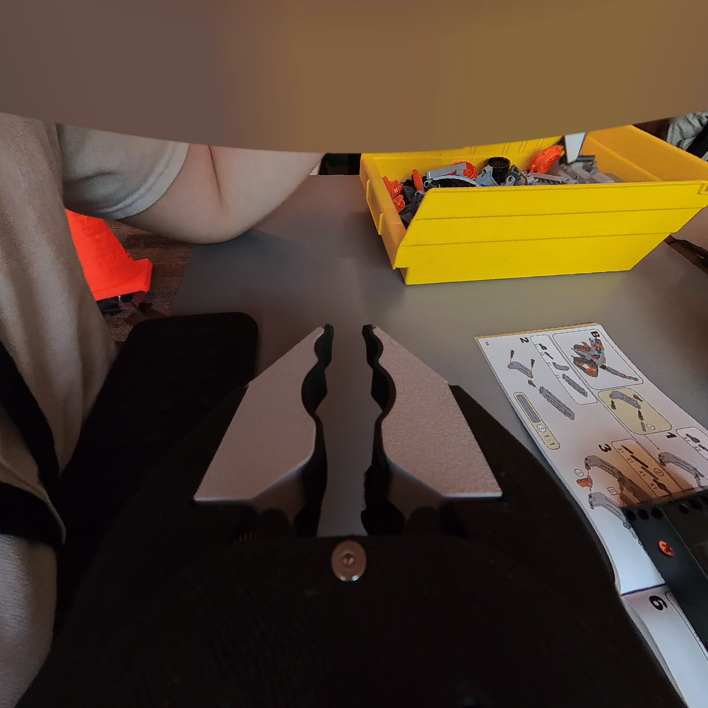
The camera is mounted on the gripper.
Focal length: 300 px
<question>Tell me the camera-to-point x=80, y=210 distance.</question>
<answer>0.26 meters from the camera.</answer>
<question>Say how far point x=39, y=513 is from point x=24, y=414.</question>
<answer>I get 0.05 meters.</answer>
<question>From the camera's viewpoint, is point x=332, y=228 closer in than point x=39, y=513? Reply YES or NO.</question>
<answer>NO</answer>
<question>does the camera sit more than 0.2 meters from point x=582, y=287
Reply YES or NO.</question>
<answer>YES</answer>
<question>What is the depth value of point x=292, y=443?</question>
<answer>Approximately 0.08 meters.</answer>
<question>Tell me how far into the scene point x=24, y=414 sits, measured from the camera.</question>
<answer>Approximately 0.15 meters.</answer>
